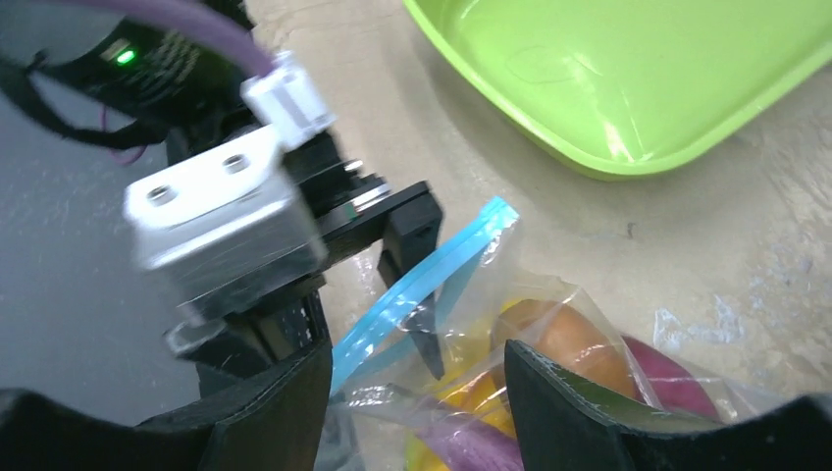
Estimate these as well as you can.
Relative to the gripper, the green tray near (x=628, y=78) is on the right.
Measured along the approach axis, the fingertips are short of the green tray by 25.7 cm.
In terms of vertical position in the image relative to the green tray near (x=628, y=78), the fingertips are further down.
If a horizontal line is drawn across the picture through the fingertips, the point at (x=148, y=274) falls above it.
